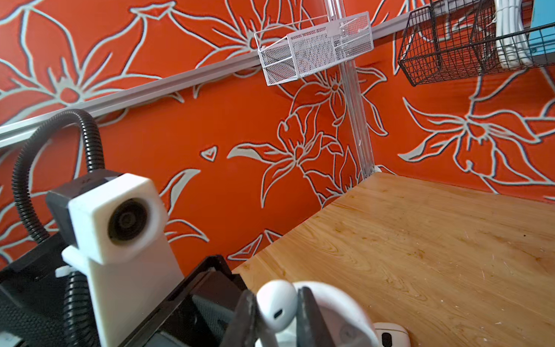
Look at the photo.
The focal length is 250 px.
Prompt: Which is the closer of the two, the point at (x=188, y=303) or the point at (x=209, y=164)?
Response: The point at (x=188, y=303).

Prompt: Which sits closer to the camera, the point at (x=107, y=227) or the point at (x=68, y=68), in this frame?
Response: The point at (x=107, y=227).

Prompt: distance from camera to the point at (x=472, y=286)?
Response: 39.4 cm.

